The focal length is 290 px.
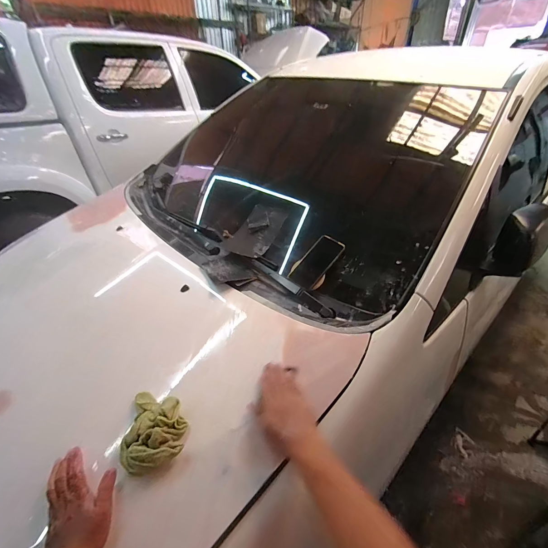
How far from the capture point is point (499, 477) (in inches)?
56.56

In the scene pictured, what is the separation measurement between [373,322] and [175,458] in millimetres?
497

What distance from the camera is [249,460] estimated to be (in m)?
0.508

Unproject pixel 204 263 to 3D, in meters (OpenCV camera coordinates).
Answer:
(-0.213, -0.031, 0.899)

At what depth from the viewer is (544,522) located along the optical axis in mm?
1025

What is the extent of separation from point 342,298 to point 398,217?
29.5 centimetres

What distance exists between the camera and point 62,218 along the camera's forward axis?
52.50 inches

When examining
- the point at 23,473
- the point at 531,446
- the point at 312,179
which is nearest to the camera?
the point at 23,473

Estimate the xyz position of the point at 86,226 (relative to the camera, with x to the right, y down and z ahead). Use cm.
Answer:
(-77.1, -19.5, 121.7)

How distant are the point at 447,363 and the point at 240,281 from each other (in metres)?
0.660

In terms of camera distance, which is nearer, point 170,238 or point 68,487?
point 68,487

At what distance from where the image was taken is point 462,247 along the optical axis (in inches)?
29.06

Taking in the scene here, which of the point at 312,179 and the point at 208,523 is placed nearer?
the point at 208,523

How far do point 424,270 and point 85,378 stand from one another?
0.903 metres

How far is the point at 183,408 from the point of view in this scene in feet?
1.898

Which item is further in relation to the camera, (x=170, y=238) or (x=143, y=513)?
(x=170, y=238)

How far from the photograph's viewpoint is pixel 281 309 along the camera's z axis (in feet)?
2.397

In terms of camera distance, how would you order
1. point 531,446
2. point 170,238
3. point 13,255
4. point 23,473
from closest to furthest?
point 23,473, point 170,238, point 13,255, point 531,446

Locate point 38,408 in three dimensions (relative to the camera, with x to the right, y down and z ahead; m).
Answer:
(-0.547, 0.313, 0.675)

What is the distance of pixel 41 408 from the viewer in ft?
2.224

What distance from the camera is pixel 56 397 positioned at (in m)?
0.696

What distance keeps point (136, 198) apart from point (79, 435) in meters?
1.067

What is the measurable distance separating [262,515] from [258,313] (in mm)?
395
